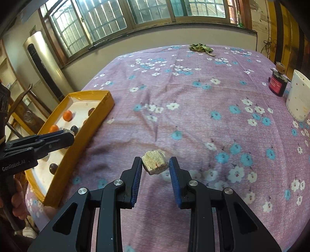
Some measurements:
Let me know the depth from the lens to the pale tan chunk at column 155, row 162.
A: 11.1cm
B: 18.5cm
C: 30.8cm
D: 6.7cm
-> A
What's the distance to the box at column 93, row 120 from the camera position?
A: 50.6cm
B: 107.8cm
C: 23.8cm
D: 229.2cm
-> C
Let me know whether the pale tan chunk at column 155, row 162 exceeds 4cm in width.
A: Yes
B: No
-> B
